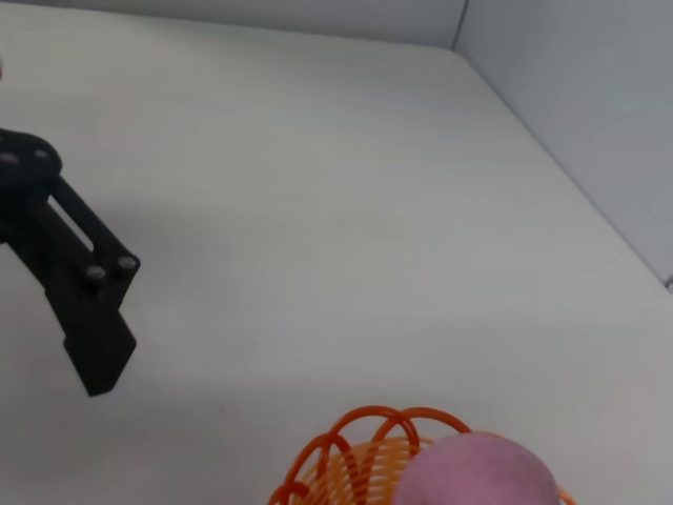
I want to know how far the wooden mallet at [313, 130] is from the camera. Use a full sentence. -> This image doesn't seem to have a wooden mallet in it.
How far is point [144, 119] from where the picture was taken? Use a full sentence. -> Relative to the camera, point [144, 119] sits at a depth of 484 mm.
